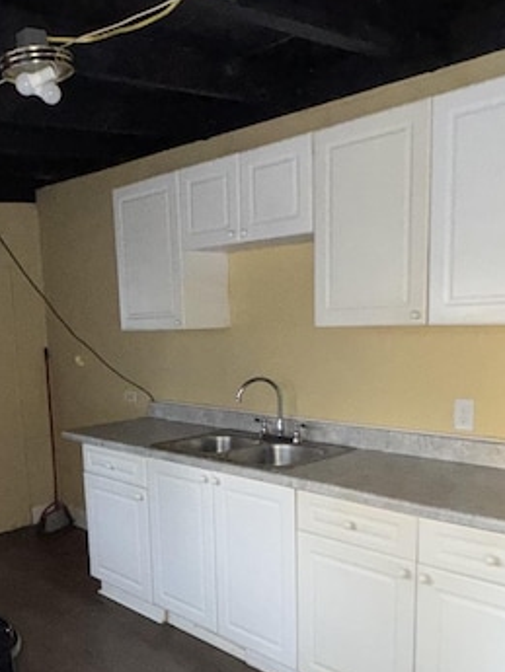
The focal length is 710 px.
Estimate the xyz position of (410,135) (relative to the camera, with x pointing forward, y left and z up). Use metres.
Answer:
(2.60, -0.53, 0.66)

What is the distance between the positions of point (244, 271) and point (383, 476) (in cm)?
142

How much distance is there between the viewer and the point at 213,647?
3.08 metres

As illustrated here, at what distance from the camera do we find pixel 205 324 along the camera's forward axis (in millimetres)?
3584

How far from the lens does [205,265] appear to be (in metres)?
3.57

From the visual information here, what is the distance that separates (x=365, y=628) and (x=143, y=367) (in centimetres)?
230

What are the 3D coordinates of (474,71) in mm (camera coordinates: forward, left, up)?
(2744, -773, 909)

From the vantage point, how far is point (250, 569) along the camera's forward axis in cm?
282

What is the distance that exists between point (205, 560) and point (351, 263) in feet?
4.59

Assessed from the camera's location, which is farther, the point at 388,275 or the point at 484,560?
the point at 388,275

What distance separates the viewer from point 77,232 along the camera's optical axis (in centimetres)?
465

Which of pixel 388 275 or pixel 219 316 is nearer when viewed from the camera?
pixel 388 275

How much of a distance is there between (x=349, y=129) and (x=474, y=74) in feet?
1.51

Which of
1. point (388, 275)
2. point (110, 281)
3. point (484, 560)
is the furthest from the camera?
point (110, 281)

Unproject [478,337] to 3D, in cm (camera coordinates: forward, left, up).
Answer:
(274, -83, -3)

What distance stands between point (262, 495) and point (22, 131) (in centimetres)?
224

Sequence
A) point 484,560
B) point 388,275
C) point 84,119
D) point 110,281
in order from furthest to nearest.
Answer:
point 110,281
point 84,119
point 388,275
point 484,560

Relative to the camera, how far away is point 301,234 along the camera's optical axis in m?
2.99

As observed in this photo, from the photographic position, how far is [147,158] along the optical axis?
418 cm

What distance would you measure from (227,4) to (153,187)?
1.48 metres

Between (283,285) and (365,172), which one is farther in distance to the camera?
(283,285)

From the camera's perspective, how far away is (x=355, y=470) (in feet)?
8.88

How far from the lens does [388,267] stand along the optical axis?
267cm
